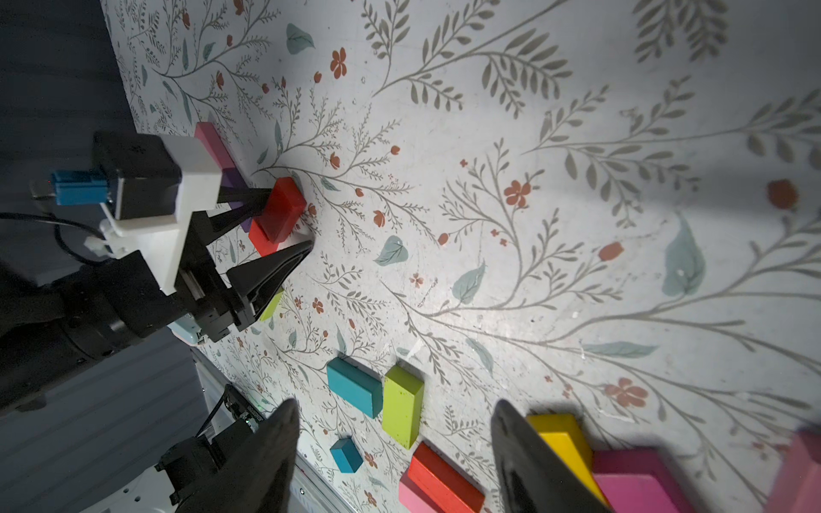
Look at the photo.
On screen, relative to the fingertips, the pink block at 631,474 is lower.
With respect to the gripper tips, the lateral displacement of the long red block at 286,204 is 4 in left.
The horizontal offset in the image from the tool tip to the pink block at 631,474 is 4 in right.
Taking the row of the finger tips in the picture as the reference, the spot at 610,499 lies below it.
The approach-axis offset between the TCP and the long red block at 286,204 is 7 in.
